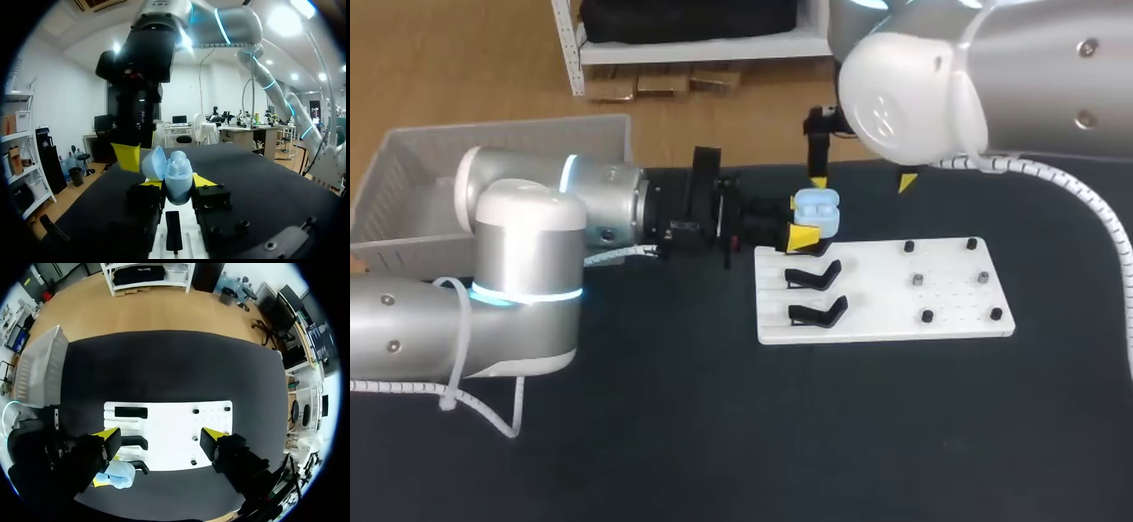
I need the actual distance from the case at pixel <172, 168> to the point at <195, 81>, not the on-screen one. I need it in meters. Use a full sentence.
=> The vector from the case at pixel <172, 168> to the point at <195, 81> has a length of 3.00 meters.
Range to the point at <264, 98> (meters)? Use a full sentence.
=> The camera sees the point at <264, 98> at a depth of 2.81 meters.
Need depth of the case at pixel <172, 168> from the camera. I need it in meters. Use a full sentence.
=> The range from the camera to the case at pixel <172, 168> is 0.09 meters.
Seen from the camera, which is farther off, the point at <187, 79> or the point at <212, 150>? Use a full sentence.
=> Out of the point at <187, 79> and the point at <212, 150>, the one further from the camera is the point at <187, 79>.
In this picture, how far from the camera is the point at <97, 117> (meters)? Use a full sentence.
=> The image puts the point at <97, 117> at a depth of 2.22 meters.
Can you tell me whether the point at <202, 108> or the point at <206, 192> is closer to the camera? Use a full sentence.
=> Out of the point at <202, 108> and the point at <206, 192>, closest to the camera is the point at <206, 192>.
